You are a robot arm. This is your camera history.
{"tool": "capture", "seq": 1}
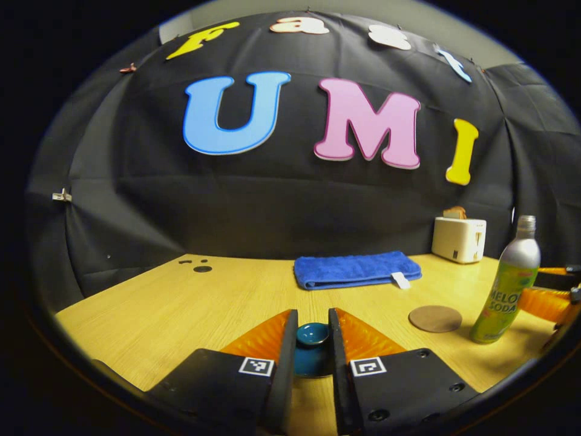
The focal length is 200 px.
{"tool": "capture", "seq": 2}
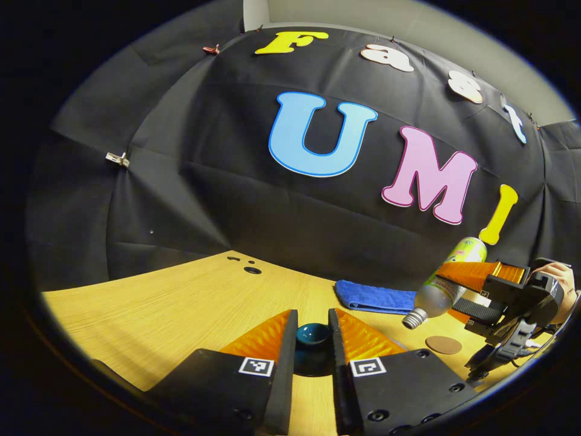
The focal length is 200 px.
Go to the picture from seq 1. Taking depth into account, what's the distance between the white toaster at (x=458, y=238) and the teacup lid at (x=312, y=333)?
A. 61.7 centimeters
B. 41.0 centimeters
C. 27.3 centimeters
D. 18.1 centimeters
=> A
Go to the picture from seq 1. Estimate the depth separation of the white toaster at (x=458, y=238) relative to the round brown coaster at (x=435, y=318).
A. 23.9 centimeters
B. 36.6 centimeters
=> A
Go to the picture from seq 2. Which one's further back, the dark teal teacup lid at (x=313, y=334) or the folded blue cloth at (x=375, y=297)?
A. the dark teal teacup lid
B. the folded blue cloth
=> B
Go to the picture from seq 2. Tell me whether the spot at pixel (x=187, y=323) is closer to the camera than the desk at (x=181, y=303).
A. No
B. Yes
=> B
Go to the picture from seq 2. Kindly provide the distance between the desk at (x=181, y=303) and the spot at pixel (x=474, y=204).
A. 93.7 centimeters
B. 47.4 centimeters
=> A
